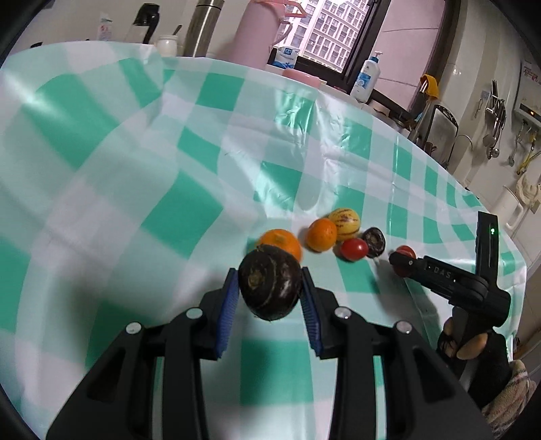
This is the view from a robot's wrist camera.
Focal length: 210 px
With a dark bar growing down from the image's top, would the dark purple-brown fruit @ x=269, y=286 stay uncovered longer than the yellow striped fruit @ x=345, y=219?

Yes

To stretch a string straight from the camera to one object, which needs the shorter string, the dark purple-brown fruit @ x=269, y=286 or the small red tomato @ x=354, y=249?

The dark purple-brown fruit

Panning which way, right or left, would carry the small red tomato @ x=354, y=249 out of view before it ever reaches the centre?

Left

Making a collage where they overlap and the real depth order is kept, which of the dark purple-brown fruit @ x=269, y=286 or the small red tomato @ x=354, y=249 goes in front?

The dark purple-brown fruit

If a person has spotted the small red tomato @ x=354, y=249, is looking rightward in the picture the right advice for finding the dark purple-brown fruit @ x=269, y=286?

No

